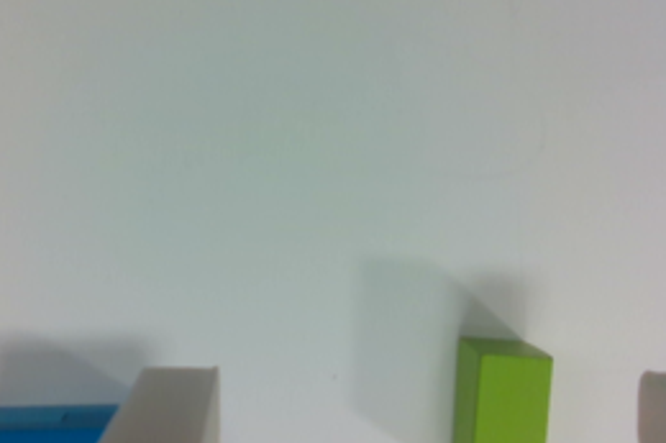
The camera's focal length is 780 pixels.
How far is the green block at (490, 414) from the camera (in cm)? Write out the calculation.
Actual size ~ 3.5 cm
Edges: (457, 413), (546, 418)
Size in pixels = sqrt((546 - 457)**2 + (418 - 413)**2) = 89 px
Distance = focal length * actual size / size in pixels = 780 * 3.5 / 89 = 30.7 cm
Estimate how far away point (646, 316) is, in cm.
33.1
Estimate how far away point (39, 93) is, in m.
0.328
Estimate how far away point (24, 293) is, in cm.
33.2
